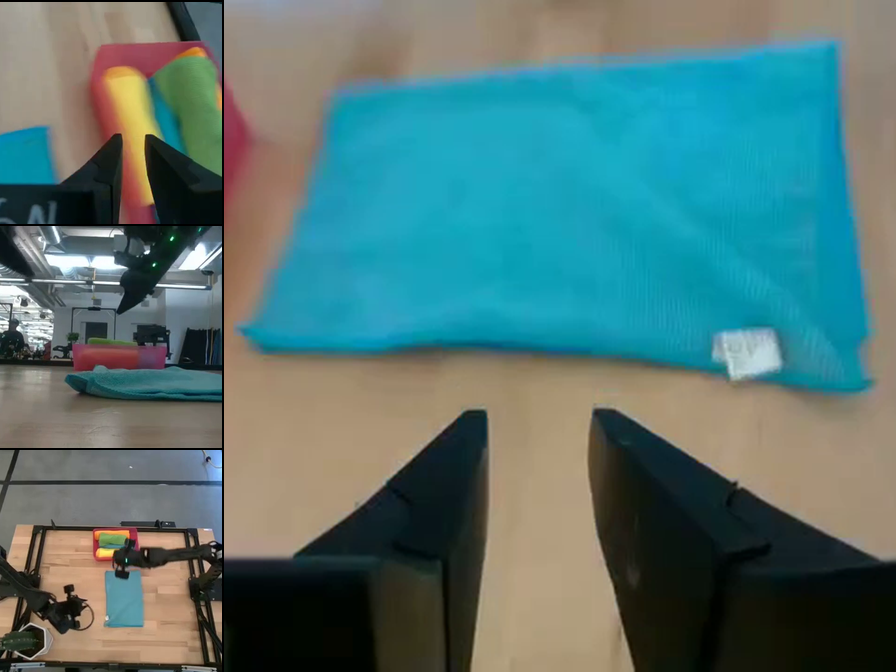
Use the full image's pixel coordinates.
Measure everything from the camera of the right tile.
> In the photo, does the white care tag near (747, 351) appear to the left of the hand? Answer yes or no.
No.
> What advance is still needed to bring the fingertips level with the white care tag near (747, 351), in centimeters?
Approximately 14 centimeters.
